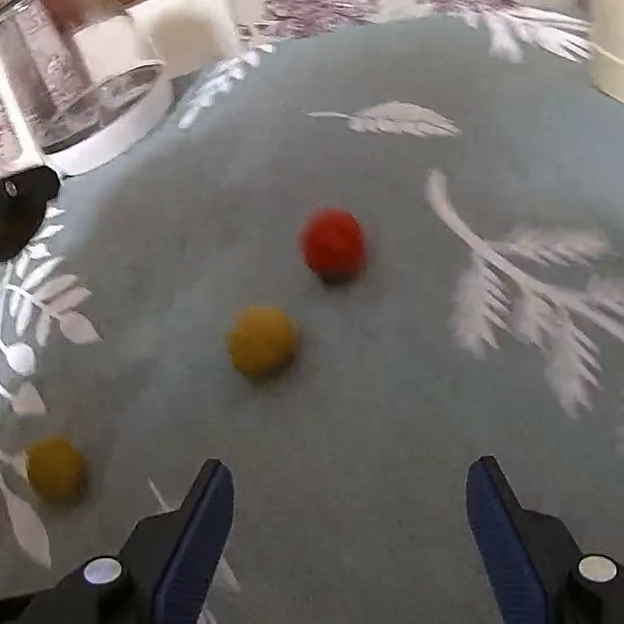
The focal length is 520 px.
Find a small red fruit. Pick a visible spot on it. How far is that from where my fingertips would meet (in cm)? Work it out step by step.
Where the fingertips would meet: at (353, 478), depth ≈ 12.9 cm
Small red fruit: at (333, 237), depth ≈ 21.1 cm
Ahead = object depth - fingertip depth = 21.1 - 12.9 = 8.2 cm
Right of the fingertips ≈ -0.8 cm
Down from the fingertips ≈ -7.7 cm
Total distance = √(ahead² + right² + down²) = √(8.2² + (-0.8)² + (-7.7)²) = 11.3 cm
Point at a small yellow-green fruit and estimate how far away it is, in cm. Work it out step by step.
Location: (263, 340)
Edge pixels: (245, 376), (279, 308)
Apparent size = √((279 - 245)² + (376 - 308)²) = 76 px
True size ≈ 2.9 cm
Depth = focal length × true size / apparent size = 520 × 2.9 / 76 = 19.8 cm
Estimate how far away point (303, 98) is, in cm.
35.4
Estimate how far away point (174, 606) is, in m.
0.07
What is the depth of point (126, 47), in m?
0.38
